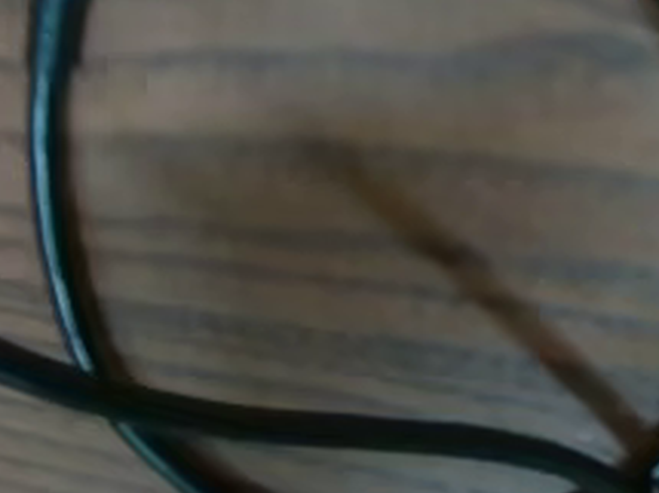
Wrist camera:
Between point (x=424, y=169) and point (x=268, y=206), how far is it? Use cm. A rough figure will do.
3
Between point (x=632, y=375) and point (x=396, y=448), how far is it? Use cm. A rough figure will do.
4
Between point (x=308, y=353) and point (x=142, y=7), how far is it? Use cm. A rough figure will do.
6
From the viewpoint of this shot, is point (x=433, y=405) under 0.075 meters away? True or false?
false
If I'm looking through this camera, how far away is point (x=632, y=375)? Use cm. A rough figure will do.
16
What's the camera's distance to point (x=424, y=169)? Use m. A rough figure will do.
0.16
